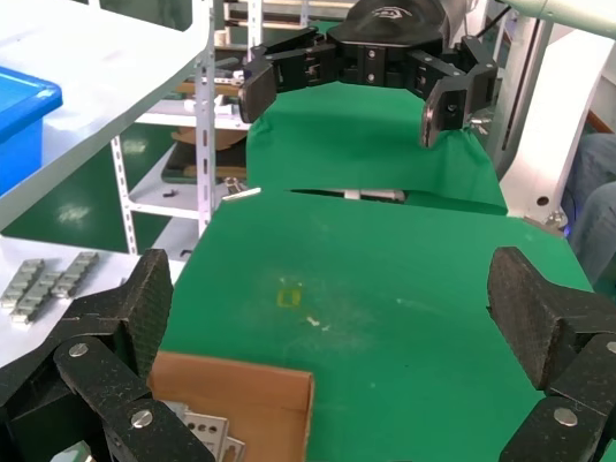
(1) Estimate depth: the spot at (357, 433). Use mm.
Solution: 524 mm.
(2) Which has more distance from the camera: the spot at (0, 364) or the spot at (515, 418)?
Solution: The spot at (0, 364).
(3) Estimate the camera's range to the spot at (449, 350). Use mm.
Solution: 634 mm.
(4) What is the true 3D distance from the spot at (449, 350) to the spot at (584, 61)? Use mm.
Solution: 1495 mm.
(5) Give me the range from the camera to the spot at (312, 187). Use mm.
Solution: 1486 mm.
(6) the camera and the spot at (339, 225) less than 400 mm apart? (Y/N)
Solution: N.
